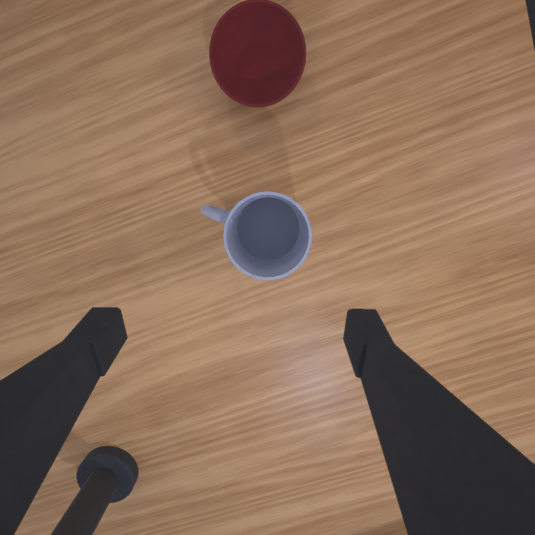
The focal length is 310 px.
Is the spot at <158, 341> still farther away than 20cm along the line the tool tip is pointing?
=> yes
If the gripper moves 52cm in the direction it points, is it still short of the bowl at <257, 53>, or not?
=> no
Quick check: fingertips to the mug, along the approach axis, how far?
=> 31.2cm
how far is the mug off the gripper centerline, left or right?
=> right by 0.8cm
Say whether I should move up or down, in my camera's view, to point at the bowl.
=> up
image from the wrist: is it up or down to get on the spot at <158, 341>
=> down
how far do I still have to push forward to be even with the spot at <322, 300>
=> 28.9cm
